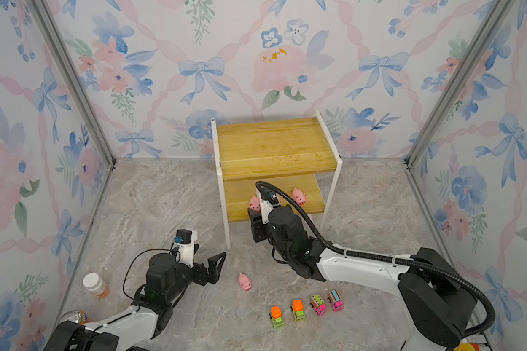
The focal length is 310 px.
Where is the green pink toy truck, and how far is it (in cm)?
(319, 305), 84.8 cm
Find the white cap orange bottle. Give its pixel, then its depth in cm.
(92, 282), 83.6 cm
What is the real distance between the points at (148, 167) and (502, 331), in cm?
120.2
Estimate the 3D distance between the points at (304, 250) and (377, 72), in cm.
64.8
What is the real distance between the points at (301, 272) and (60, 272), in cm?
73.5
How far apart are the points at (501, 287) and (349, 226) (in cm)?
41.4
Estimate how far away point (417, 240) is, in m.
1.003
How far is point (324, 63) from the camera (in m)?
0.958
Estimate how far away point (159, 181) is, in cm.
116.2
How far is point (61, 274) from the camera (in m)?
0.954
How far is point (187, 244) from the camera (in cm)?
76.3
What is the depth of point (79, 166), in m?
1.053
